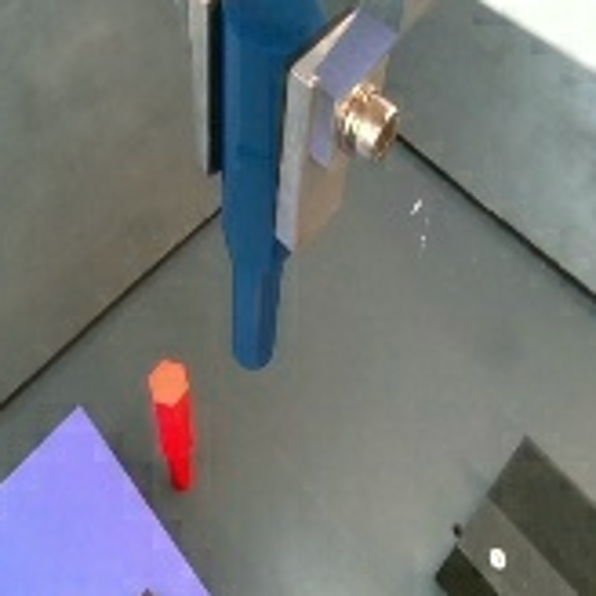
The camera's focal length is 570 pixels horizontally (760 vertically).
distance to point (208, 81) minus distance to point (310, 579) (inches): -9
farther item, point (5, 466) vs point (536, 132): point (536, 132)
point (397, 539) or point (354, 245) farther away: point (354, 245)
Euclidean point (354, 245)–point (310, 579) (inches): 9
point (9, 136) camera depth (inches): 15
